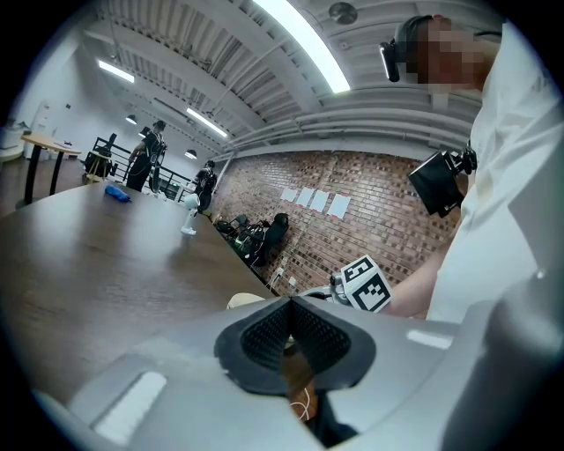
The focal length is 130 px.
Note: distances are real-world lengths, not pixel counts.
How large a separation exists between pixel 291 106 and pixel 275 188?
1.615m

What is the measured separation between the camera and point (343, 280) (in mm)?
206

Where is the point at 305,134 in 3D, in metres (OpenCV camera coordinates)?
(0.398, -1.791, 2.246)

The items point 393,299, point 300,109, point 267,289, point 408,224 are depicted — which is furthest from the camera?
point 300,109

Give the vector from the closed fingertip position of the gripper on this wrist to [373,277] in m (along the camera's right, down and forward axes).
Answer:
(0.119, 0.020, 0.054)

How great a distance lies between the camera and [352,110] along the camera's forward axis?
1204mm

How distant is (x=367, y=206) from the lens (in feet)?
4.417

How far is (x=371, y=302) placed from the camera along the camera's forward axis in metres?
0.159

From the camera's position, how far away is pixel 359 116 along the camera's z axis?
1394 millimetres

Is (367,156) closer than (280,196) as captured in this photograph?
Yes

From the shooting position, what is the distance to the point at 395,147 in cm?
126.2

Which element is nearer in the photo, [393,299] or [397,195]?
[393,299]

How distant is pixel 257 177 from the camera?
2.876m

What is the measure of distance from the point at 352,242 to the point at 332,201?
1.925ft

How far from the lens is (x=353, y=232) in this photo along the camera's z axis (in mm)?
1362

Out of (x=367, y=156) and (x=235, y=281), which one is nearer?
(x=235, y=281)

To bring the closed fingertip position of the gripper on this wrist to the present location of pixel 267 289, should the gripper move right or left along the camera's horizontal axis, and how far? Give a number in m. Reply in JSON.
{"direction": "left", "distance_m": 0.068}

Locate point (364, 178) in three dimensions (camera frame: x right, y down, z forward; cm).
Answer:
(97.8, -60.0, 144.0)

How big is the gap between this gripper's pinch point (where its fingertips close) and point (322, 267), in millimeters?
1479

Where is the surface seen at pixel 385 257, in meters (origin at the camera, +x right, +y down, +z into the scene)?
(0.981, 0.298, 1.099)

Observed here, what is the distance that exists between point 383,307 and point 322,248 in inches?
55.61

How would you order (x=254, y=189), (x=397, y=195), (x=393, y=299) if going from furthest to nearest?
(x=254, y=189), (x=397, y=195), (x=393, y=299)

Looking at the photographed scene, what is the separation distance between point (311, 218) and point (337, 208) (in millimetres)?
369

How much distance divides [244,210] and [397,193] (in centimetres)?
264.2

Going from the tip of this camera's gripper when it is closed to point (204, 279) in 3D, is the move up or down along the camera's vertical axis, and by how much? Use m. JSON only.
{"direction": "down", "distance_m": 0.092}

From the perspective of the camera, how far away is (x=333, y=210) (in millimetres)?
1581

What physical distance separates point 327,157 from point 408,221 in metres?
1.448
